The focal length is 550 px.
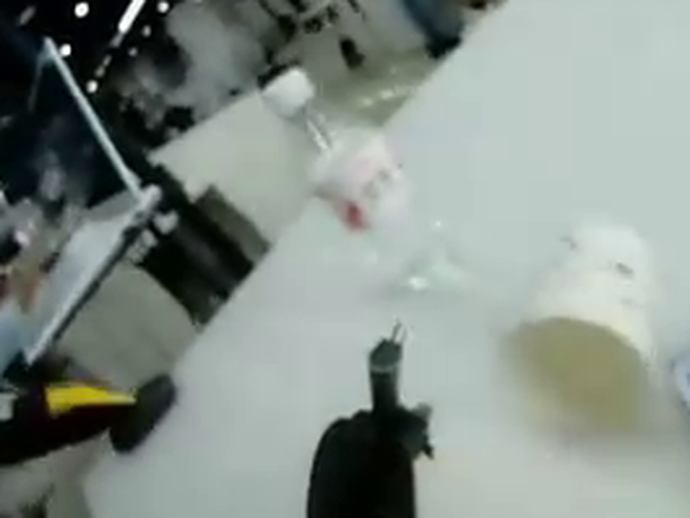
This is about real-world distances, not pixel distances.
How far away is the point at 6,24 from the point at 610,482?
2.862 feet

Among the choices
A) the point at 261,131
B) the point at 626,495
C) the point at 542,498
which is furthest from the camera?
the point at 261,131

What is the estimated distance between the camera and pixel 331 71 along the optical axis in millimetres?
5027

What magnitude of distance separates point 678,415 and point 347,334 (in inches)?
10.15

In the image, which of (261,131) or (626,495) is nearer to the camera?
(626,495)

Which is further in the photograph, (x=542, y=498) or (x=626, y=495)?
(x=542, y=498)

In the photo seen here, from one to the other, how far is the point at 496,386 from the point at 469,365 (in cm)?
2.8

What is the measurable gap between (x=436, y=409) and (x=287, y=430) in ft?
0.40

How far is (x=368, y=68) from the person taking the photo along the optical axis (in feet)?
15.36

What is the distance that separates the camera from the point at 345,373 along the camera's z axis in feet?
1.25

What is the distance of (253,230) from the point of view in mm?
2022

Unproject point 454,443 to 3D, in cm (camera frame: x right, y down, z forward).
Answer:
(5.7, 9.4, 27.0)

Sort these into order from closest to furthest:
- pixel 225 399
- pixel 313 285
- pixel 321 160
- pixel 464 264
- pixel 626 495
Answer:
pixel 626 495 < pixel 321 160 < pixel 464 264 < pixel 225 399 < pixel 313 285

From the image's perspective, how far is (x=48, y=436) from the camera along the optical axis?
0.24 metres

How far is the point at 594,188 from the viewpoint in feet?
1.16

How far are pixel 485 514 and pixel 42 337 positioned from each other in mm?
561

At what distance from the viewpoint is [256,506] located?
12.94 inches

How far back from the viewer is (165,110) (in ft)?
16.84

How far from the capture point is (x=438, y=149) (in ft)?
1.85

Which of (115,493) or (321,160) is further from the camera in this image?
(115,493)

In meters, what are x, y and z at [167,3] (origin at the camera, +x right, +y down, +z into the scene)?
(-1.707, -2.585, 4.883)

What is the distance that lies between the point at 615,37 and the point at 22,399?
0.61 m

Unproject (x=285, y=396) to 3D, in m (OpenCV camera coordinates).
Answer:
(-0.045, 0.103, 0.405)
